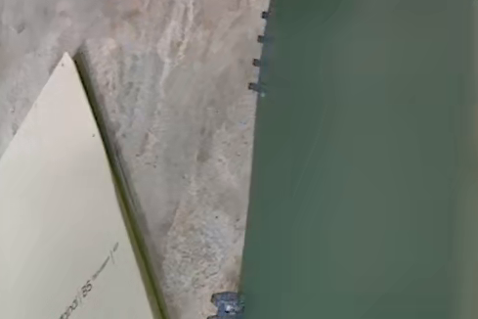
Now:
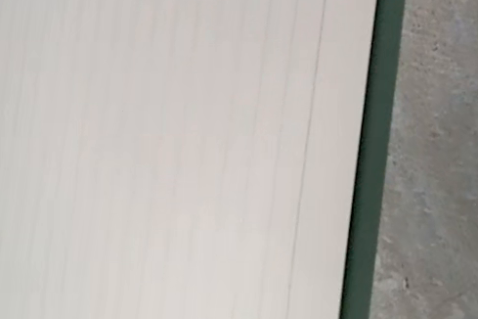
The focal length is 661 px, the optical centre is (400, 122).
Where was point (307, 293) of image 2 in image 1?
out of view
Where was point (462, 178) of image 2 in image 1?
out of view
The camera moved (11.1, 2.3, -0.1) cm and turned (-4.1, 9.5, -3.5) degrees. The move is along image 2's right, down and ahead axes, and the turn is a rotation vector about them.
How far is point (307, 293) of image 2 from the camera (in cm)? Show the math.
In image 1: out of view, so can't triangulate
Depth ≈ 17.5 cm
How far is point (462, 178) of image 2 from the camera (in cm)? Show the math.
In image 1: out of view, so can't triangulate
Depth ≈ 15.8 cm
